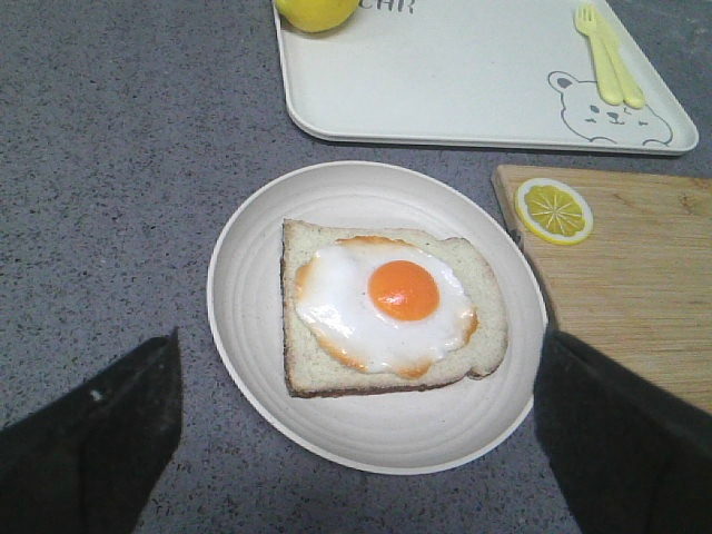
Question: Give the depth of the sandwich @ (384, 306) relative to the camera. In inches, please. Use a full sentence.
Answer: The distance from the camera to the sandwich @ (384, 306) is 12.1 in.

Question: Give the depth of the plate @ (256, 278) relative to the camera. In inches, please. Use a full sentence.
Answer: The distance from the camera to the plate @ (256, 278) is 12.8 in.

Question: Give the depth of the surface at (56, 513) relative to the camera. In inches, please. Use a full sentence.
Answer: The distance from the camera to the surface at (56, 513) is 2.7 in.

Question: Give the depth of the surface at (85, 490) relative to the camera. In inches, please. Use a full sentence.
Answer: The distance from the camera to the surface at (85, 490) is 2.9 in.

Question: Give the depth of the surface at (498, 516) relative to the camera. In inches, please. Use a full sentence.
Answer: The distance from the camera to the surface at (498, 516) is 11.1 in.

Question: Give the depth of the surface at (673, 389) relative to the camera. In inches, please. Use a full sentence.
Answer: The distance from the camera to the surface at (673, 389) is 13.0 in.

